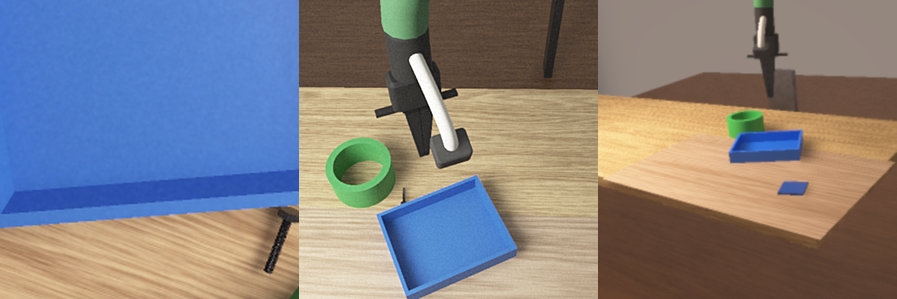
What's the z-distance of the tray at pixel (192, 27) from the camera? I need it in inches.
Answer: about 8.6 inches
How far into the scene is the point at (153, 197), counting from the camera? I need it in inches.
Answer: about 8.5 inches
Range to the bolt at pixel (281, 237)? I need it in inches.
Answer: about 9.4 inches
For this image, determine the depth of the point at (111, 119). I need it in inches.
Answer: about 8.9 inches
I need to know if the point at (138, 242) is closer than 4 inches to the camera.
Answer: nope
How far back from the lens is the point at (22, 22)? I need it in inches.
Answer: about 8.6 inches
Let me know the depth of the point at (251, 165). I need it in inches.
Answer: about 9.1 inches
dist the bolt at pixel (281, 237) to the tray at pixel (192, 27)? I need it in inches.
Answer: about 3.6 inches
